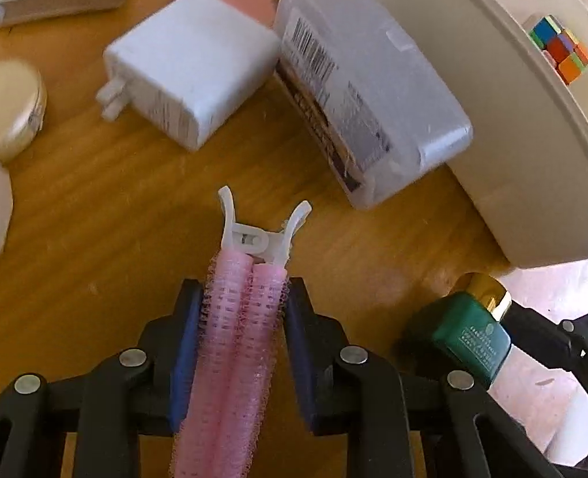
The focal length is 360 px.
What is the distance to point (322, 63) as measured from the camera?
0.12m

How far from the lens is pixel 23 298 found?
10.7 cm

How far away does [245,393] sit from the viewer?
0.331 ft

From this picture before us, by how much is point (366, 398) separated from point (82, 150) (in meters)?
0.14

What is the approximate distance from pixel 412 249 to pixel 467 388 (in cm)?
9.9

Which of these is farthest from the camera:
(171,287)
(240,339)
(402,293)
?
(402,293)

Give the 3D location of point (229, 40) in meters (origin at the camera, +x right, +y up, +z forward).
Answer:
(-0.024, 0.079, 0.124)

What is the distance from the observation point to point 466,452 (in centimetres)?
5.3

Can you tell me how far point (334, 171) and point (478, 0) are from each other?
0.10m

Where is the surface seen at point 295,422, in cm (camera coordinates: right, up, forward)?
(0.3, -7.4, 13.0)

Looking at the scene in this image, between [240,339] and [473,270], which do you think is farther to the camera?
[473,270]

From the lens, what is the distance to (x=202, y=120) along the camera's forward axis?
0.12 meters

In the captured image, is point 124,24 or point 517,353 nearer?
point 124,24

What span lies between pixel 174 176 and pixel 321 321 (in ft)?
0.28

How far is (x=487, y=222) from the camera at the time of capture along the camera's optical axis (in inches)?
6.93

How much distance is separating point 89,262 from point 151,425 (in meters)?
0.08

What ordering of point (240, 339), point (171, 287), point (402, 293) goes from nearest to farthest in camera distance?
1. point (240, 339)
2. point (171, 287)
3. point (402, 293)

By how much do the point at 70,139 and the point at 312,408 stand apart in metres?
0.14

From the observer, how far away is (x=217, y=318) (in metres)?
0.11

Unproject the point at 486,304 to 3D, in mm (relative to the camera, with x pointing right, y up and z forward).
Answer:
(79, -28, 129)

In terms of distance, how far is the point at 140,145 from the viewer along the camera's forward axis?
135 millimetres

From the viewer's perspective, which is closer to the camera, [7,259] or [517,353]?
[7,259]

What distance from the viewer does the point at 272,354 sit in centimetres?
10.9
